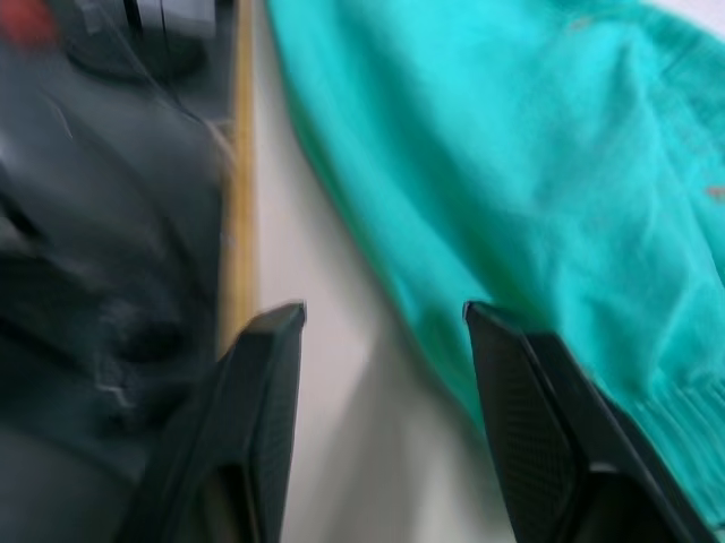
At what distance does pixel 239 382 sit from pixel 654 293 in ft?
0.33

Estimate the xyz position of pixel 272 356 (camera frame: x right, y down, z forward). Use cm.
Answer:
(-1.4, 1.4, 7.0)

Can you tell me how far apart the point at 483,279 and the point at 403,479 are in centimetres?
5.4

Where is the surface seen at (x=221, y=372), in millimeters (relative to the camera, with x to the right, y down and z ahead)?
(-22, 16, 68)

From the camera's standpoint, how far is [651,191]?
12.7cm

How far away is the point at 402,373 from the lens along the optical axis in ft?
0.39

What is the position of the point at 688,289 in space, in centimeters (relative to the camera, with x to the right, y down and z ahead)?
(8.4, 0.5, 11.4)

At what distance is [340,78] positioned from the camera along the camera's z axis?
0.17 metres

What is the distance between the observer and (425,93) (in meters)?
0.15

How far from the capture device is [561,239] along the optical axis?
4.57 inches

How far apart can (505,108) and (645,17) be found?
127 millimetres

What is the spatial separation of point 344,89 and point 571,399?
0.14 metres

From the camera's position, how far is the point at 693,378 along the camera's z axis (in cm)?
10.6

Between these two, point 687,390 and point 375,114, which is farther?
point 375,114

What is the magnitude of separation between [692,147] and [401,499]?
0.17m

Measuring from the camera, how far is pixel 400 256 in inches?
5.01

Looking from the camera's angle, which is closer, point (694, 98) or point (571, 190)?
point (571, 190)

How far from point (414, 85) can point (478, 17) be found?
0.06 m

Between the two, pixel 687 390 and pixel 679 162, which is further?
pixel 679 162

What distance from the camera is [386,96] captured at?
154 mm

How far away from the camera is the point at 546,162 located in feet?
0.45
